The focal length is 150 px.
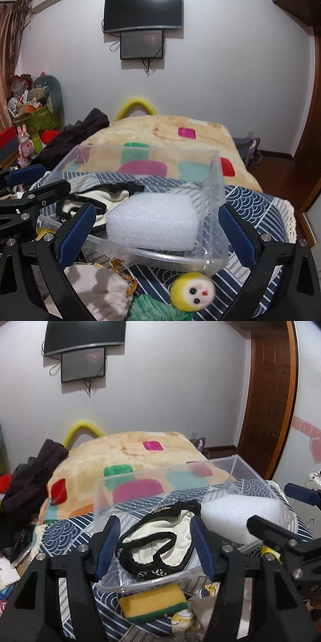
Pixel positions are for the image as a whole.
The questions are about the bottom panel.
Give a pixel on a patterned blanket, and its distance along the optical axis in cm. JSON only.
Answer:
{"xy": [131, 454], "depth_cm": 61.7}

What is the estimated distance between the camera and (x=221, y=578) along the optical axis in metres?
0.062

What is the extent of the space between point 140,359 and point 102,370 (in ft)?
1.258

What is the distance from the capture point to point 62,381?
2.772 ft

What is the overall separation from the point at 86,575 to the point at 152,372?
1551 millimetres

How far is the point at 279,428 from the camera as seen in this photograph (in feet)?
4.402

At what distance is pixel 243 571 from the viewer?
0.056 meters

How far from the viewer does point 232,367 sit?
1396 millimetres

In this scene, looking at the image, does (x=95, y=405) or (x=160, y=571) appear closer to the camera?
(x=160, y=571)

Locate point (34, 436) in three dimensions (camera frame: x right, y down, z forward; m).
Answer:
(-1.186, -0.432, 1.020)

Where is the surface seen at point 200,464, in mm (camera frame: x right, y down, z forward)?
(66, -27, 244)

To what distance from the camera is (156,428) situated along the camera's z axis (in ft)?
5.078

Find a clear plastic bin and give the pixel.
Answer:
[145, 479]

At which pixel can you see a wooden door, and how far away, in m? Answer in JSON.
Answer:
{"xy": [269, 395], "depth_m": 1.314}

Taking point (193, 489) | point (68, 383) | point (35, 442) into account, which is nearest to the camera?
point (193, 489)

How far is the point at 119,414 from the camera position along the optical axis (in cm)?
130.3

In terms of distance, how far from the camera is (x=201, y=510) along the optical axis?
20.4 cm

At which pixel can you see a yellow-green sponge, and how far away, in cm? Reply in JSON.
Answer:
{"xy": [153, 602], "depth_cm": 11.7}

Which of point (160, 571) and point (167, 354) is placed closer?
point (160, 571)

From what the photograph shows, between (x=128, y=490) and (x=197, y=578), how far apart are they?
0.166 m

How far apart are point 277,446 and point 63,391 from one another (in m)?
1.889

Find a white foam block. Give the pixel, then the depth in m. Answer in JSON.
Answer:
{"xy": [237, 516], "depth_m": 0.151}
